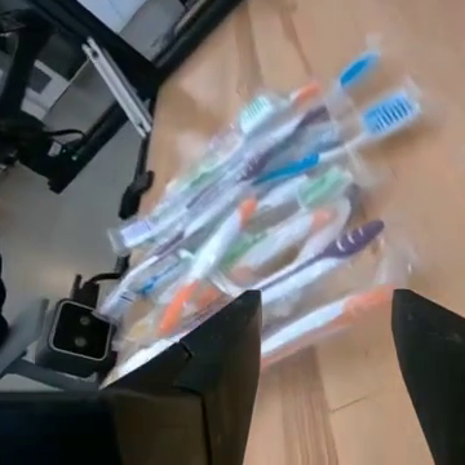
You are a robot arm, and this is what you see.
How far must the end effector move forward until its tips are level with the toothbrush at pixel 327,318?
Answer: 6.6 cm
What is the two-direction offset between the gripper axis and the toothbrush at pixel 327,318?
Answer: right 0.8 cm, down 4.6 cm
